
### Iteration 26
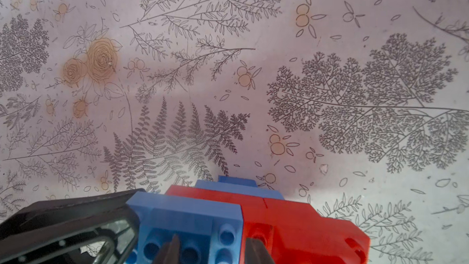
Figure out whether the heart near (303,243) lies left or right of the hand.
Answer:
right

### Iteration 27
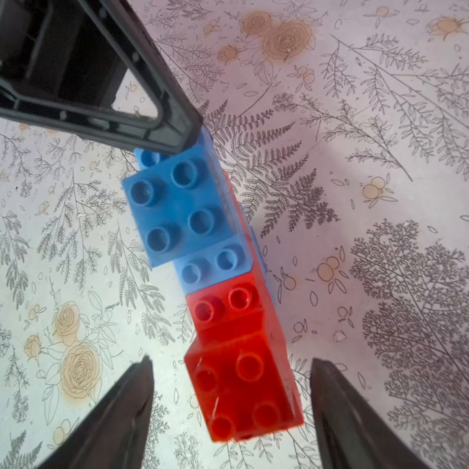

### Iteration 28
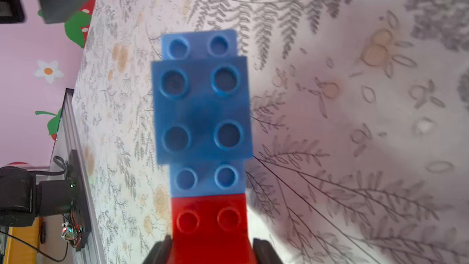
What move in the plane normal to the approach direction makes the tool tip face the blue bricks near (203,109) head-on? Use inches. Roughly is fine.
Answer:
left 0 in; up 2 in
